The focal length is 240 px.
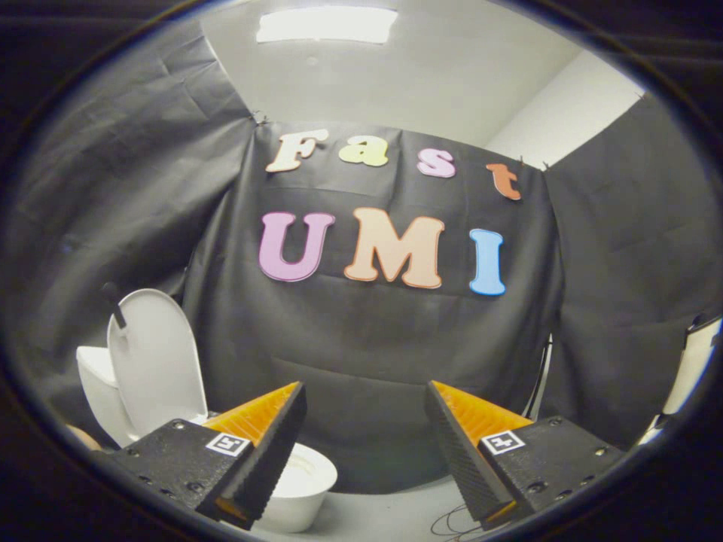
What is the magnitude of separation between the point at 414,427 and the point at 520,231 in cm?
99.5

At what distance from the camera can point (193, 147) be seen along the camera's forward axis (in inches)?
30.25

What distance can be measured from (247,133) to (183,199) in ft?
2.364

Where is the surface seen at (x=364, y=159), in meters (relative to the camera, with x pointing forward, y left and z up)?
(1.011, -0.006, 0.588)

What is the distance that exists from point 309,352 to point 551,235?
45.80 inches

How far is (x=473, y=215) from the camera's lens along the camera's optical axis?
91.8 centimetres

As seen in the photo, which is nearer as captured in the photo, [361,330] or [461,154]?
[361,330]

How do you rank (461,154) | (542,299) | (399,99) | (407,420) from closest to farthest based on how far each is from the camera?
(407,420)
(542,299)
(461,154)
(399,99)

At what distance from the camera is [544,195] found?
955mm

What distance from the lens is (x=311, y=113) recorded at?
83.72 inches

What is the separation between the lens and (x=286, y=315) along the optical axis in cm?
78.0

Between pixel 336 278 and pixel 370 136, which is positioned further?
pixel 370 136

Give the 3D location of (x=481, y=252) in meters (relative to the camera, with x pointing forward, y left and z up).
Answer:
(0.850, -0.460, 0.084)

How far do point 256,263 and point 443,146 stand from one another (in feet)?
3.688

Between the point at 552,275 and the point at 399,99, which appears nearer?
the point at 552,275

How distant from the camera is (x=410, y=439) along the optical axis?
1.996 ft

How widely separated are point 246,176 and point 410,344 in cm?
111.0

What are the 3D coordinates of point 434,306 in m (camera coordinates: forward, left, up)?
(0.789, -0.248, -0.136)

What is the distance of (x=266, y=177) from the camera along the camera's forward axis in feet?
3.324

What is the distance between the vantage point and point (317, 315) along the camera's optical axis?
2.564ft

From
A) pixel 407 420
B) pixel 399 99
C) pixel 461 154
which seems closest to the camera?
pixel 407 420

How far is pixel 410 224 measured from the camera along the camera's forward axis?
35.20 inches

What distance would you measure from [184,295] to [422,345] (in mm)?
903
